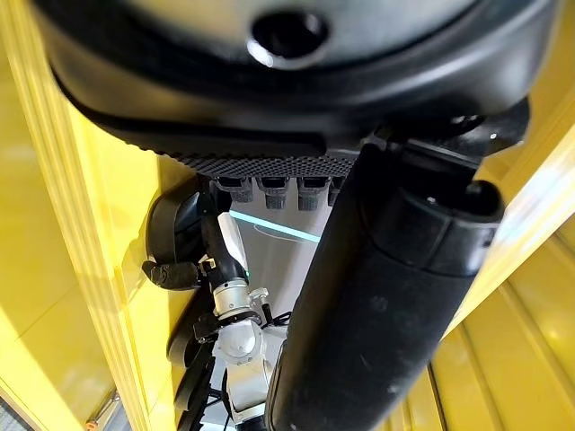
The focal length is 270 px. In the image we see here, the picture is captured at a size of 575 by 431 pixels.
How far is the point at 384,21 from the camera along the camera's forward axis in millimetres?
43

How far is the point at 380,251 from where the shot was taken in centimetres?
6.6

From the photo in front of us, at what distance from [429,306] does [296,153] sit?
0.052 meters

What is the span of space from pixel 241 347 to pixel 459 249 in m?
0.353

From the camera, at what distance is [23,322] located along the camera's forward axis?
638 mm

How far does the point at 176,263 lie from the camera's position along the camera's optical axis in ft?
1.205

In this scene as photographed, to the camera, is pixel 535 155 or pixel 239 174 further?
pixel 535 155

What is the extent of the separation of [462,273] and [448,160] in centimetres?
2.7

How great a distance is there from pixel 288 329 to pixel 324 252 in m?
0.036

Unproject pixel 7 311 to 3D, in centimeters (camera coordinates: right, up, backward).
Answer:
(-64.4, -18.8, -59.0)

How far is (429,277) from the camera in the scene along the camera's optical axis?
0.218 feet

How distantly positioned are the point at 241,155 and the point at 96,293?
0.435 metres

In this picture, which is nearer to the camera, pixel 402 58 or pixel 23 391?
pixel 402 58

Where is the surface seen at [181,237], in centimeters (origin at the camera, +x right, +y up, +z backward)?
(-16.8, -1.6, -38.9)

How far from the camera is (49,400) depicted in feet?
2.605

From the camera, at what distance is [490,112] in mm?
57

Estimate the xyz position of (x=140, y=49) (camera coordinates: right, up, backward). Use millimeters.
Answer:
(-28, 31, -47)

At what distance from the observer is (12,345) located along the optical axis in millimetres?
622

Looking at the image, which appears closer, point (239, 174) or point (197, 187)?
point (239, 174)

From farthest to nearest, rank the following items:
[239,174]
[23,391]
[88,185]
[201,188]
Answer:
[23,391], [201,188], [88,185], [239,174]

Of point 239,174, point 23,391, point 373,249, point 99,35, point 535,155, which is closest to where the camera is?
point 99,35

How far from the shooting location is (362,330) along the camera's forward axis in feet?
0.246
